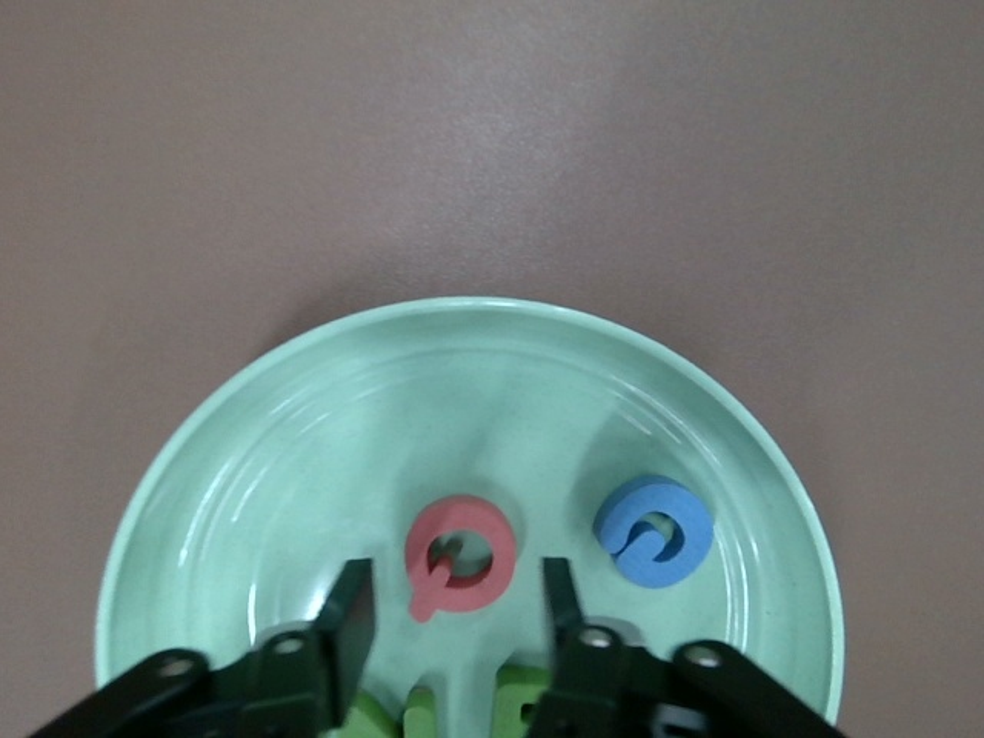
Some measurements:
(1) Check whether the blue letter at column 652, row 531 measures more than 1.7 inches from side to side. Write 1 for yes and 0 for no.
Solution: 0
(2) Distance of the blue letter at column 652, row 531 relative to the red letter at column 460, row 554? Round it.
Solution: 2 inches.
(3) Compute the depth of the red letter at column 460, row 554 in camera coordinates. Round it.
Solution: 7 inches.
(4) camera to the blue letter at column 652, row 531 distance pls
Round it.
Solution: 7 inches.
